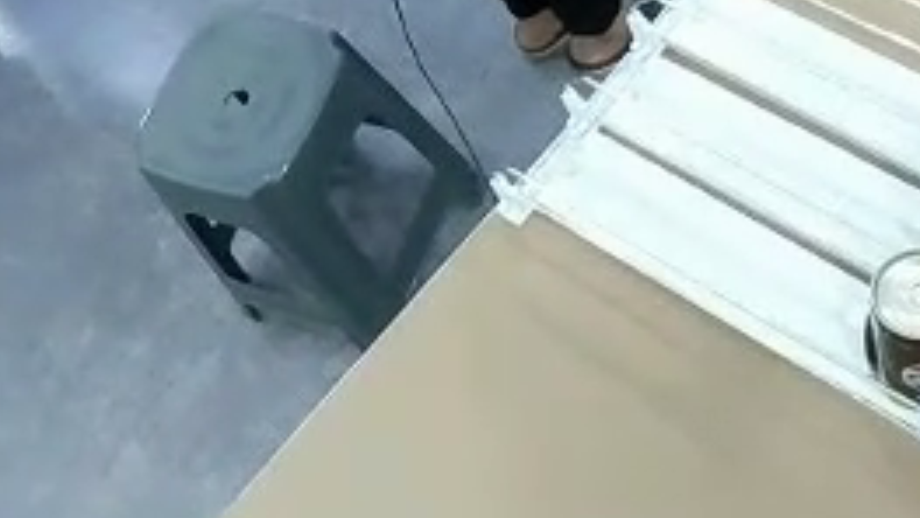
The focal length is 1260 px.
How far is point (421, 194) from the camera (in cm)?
190.4
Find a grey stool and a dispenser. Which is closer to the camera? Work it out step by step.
Grey stool: pixel (295, 148), depth ~ 150.4 cm
Dispenser: pixel (718, 113), depth ~ 84.1 cm
Comparison: 84.1 < 150.4
Closer to the camera: dispenser
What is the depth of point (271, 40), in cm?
159.1
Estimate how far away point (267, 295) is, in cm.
187.2
